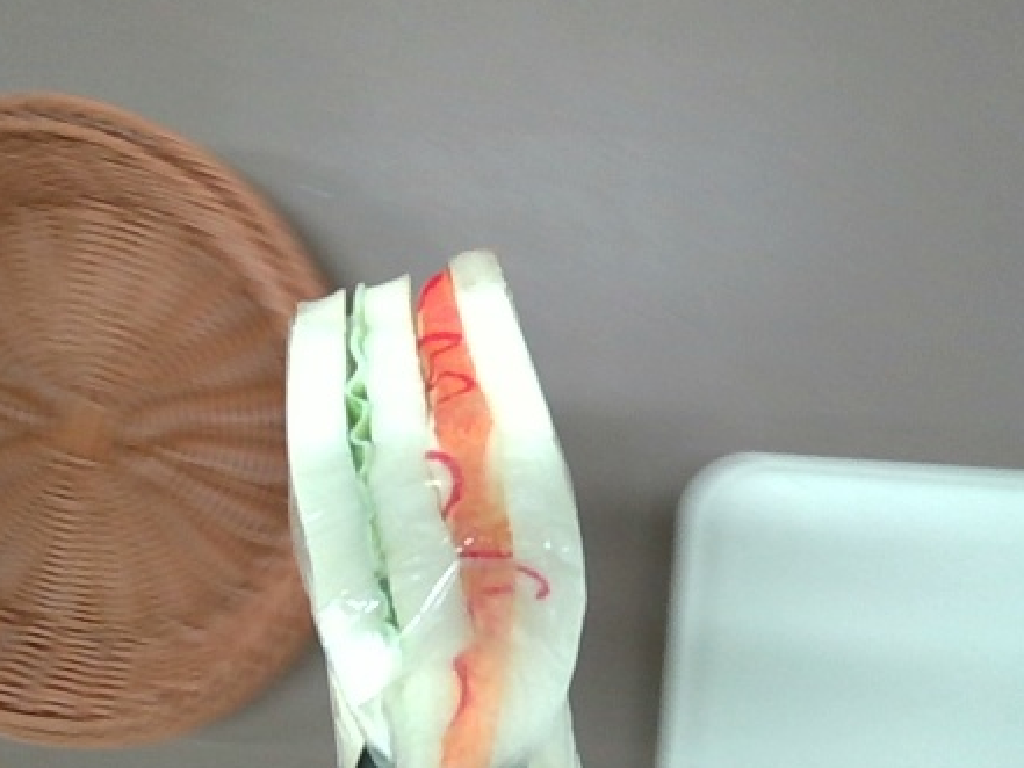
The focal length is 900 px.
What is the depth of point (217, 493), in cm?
43.7
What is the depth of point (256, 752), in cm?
47.3
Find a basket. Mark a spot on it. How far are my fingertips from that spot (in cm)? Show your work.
Where the fingertips would meet: at (452, 766), depth ≈ 16.3 cm
Basket: at (35, 298), depth ≈ 43.4 cm
Forward = object depth − fingertip depth = 43.4 − 16.3 = 27.1 cm
Right of the fingertips ≈ -22.2 cm
Down from the fingertips ≈ -14.0 cm
Total distance = √(forward² + right² + down²) = √(27.1² + (-22.2)² + (-14.0)²) = 37.7 cm
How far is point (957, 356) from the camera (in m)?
0.41
